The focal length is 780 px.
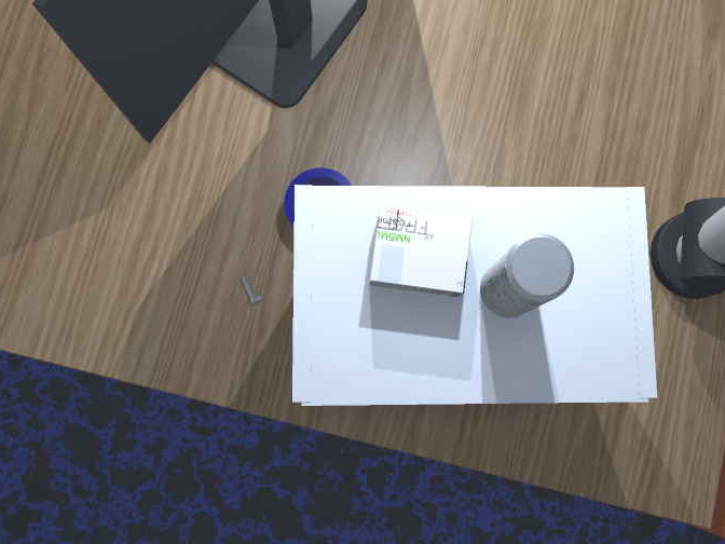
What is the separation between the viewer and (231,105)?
115.2cm

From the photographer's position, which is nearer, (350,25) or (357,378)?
(357,378)

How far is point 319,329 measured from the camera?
28.02 inches

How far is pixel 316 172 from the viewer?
1.088 metres

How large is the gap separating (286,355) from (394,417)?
173mm

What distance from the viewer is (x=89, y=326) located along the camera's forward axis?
3.607 ft

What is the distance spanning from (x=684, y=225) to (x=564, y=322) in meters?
0.431

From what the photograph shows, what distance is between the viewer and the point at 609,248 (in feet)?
2.381

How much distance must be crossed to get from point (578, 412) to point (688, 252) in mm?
269

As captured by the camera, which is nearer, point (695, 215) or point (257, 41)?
point (695, 215)

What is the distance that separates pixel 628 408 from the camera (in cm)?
108.7

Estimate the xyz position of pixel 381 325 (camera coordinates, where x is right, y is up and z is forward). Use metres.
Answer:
(0.017, -0.049, 0.713)

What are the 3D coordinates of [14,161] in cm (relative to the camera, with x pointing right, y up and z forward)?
(-49.5, 15.8, 113.6)

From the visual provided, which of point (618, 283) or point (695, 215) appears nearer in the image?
point (618, 283)

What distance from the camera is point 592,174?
1.141 m

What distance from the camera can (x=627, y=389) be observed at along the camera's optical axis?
0.705m

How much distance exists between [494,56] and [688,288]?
44.5 centimetres
